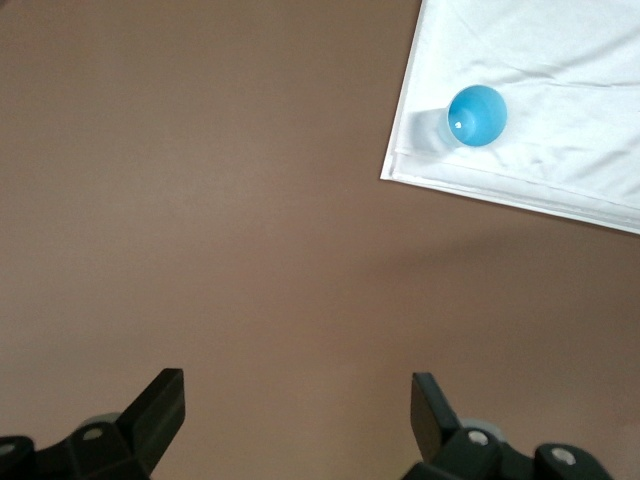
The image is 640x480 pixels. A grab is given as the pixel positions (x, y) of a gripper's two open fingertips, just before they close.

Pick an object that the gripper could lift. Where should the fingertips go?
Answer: [[457, 88], [483, 149]]

